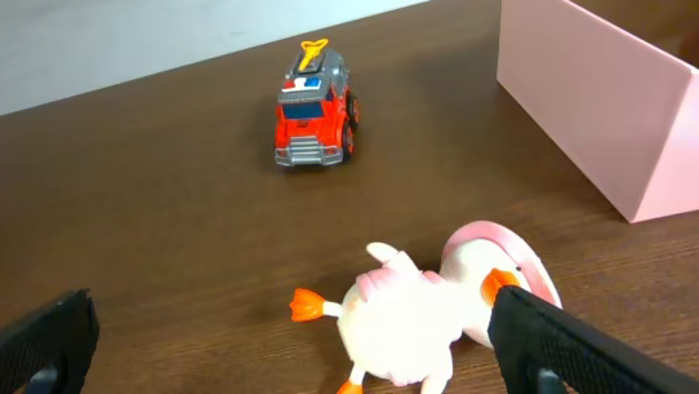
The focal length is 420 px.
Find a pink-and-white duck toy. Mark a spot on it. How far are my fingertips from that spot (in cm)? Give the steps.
Where the fingertips would meet: at (292, 310), depth ≈ 9.5 cm
Pink-and-white duck toy: at (405, 311), depth ≈ 19.1 cm
Forward = object depth - fingertip depth = 19.1 - 9.5 = 9.6 cm
Right of the fingertips ≈ 5.1 cm
Down from the fingertips ≈ 3.5 cm
Straight-line distance = √(forward² + right² + down²) = √(9.6² + 5.1² + 3.5²) = 11.4 cm
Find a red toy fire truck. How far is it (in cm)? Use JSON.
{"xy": [316, 110], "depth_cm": 32.3}
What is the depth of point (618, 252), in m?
0.23
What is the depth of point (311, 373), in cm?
22.5
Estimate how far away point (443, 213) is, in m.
0.29
